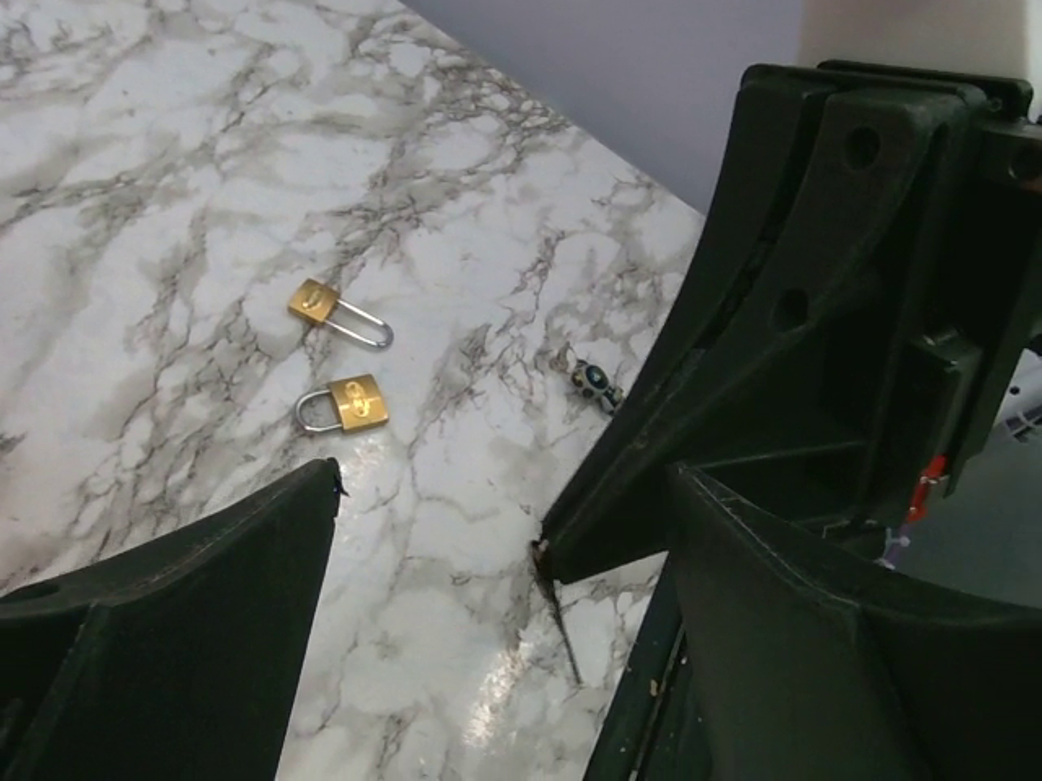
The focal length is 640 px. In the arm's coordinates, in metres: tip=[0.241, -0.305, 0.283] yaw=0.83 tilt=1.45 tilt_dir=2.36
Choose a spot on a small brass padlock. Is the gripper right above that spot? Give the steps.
Small brass padlock: at (360, 405)
Going straight down, the gripper lands at: (353, 669)
Offset right in the image: about -0.021 m
Offset up in the image: about 0.159 m
Image right, in the arm's axes = (cos(yaw), sin(yaw)) = (cos(0.83), sin(0.83)) = (0.675, 0.738)
Image up, in the arm's axes = (-sin(yaw), cos(yaw)) = (-0.738, 0.675)
Move = offset right * image right + offset up * image up = -0.021 * (0.675, 0.738) + 0.159 * (-0.738, 0.675) = (-0.132, 0.092) m
Goal = tip + move = (0.241, -0.305) + (-0.132, 0.092) = (0.109, -0.213) m
Distance to move = sqrt((-0.132)^2 + 0.092^2) = 0.161 m
Lined up (within 0.02 m)? 0.161 >= 0.02, so no
